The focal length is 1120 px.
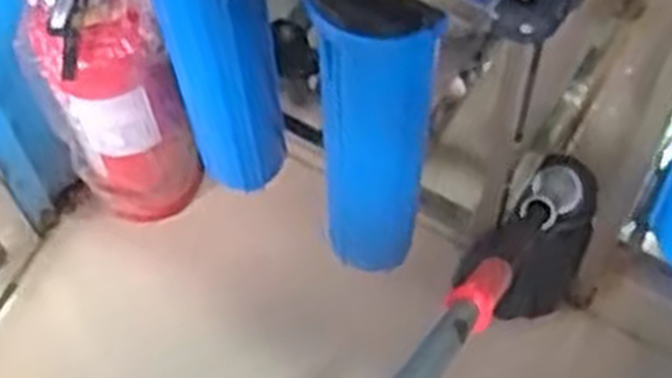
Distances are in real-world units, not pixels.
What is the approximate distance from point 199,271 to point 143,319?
10.1cm

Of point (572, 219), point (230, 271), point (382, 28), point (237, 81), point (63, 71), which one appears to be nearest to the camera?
point (382, 28)

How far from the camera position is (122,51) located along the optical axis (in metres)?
1.146

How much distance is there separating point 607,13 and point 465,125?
268 mm

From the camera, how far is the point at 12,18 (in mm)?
1190

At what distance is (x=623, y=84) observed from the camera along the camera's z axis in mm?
1603

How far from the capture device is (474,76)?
1.529m

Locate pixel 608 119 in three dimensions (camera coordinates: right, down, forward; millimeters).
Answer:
(390, -101, 1610)

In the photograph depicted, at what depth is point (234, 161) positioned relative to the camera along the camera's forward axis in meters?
1.334

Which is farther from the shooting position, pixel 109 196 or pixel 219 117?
pixel 109 196

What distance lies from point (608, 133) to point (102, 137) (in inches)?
28.78

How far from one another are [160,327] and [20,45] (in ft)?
1.759

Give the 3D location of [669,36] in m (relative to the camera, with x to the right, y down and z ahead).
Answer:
(0.470, -0.215, 1.579)

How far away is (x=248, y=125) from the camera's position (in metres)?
1.296

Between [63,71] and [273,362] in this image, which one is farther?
[273,362]

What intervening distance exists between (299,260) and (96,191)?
0.303 meters

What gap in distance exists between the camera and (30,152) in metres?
1.320

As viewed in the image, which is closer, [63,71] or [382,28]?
[382,28]

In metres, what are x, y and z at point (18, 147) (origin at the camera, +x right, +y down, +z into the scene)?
(-0.369, -0.049, 1.301)

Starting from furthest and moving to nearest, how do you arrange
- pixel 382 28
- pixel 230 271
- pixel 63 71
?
pixel 230 271 > pixel 63 71 > pixel 382 28

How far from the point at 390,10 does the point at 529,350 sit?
70.1cm

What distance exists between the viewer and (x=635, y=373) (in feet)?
4.585

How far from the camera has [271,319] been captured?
5.050 ft
